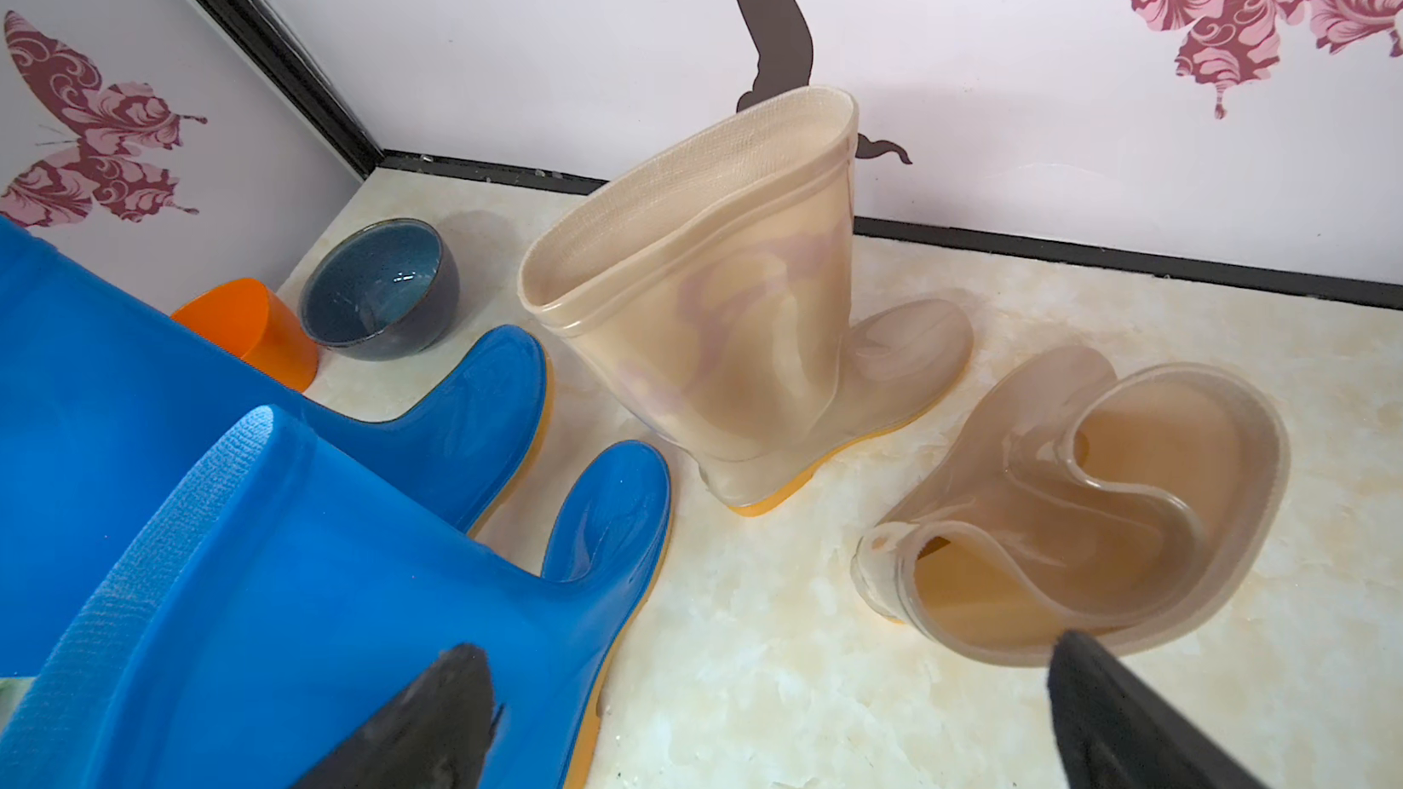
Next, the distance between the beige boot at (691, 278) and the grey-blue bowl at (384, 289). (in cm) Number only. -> 49.9
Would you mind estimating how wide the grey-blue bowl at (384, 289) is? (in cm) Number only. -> 14.8
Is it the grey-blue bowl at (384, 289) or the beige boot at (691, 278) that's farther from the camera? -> grey-blue bowl
